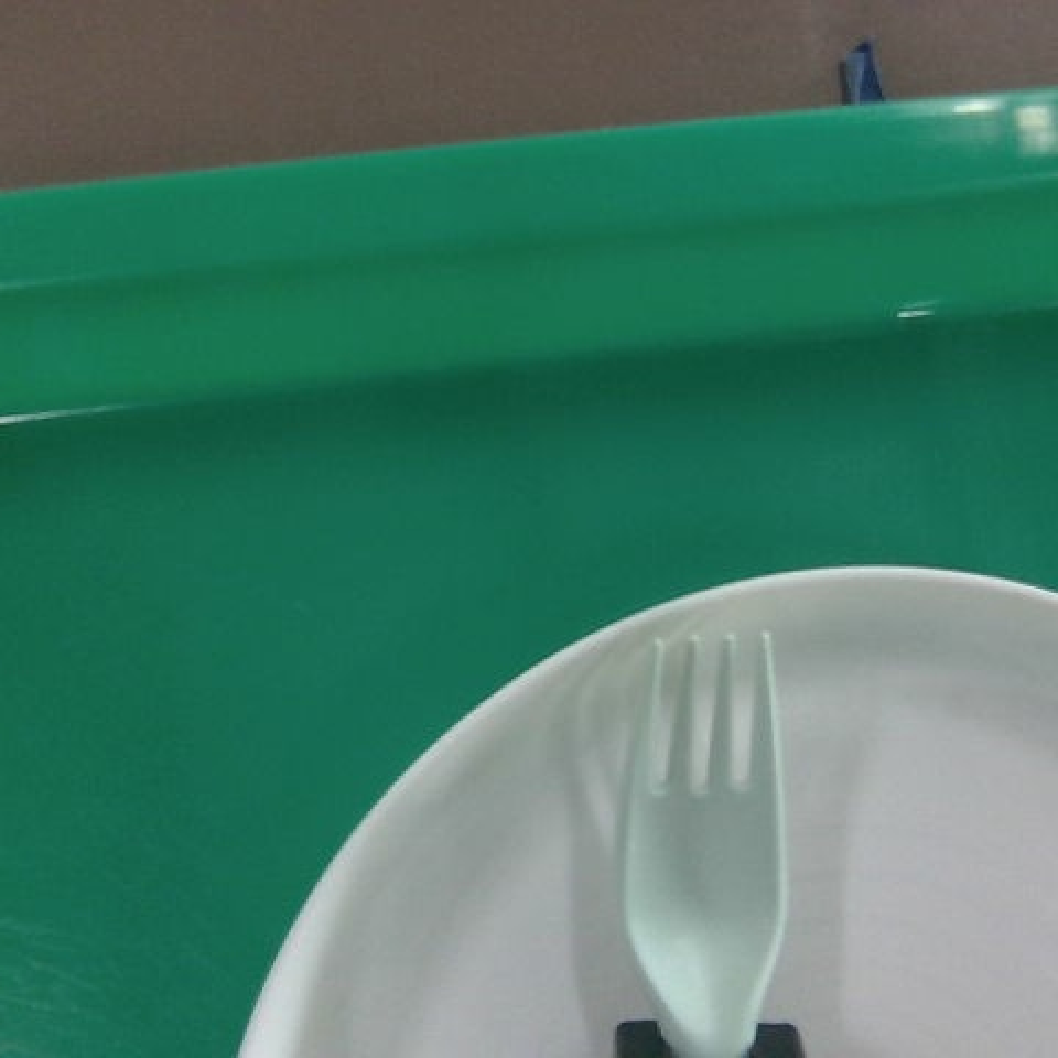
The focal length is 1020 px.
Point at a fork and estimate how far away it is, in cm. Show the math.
Position in the image: (706, 847)
Endpoints: (622, 845), (783, 845)
Size in pixels = 783 - 622 = 161 px
True size ~ 2.4 cm
Distance = focal length * true size / size in pixels = 1020 * 2.4 / 161 = 15.2 cm
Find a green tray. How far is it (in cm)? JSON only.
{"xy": [305, 446], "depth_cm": 16.6}
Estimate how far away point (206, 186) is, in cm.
13.6
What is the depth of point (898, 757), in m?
0.161
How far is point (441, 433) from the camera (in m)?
0.168
